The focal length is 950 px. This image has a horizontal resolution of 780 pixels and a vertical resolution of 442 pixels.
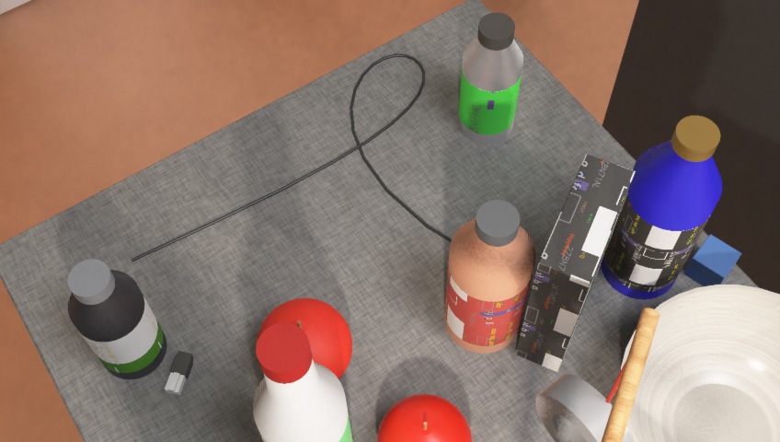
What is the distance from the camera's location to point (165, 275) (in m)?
0.814

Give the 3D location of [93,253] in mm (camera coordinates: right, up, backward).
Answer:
(-259, -29, -826)

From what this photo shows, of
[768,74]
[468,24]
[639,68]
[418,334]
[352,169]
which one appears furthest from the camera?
[639,68]

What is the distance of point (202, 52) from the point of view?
2.074 meters

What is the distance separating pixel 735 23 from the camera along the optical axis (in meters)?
1.079

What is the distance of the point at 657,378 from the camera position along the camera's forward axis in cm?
74.2

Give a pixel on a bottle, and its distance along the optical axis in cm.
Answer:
[297, 391], 55.0 cm

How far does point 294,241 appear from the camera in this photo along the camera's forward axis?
82.8 centimetres

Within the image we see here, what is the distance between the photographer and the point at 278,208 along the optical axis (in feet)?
2.776

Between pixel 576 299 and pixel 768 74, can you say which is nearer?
pixel 576 299

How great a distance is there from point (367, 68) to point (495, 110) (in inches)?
6.05

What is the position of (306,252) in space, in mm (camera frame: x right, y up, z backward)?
(-72, -28, -823)

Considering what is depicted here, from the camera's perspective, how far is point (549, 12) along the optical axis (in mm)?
2117

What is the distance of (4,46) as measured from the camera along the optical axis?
2.093 meters

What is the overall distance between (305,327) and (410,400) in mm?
95

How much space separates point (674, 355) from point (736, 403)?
60 mm

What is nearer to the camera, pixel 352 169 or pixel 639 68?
pixel 352 169

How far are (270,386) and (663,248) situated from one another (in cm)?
33.3
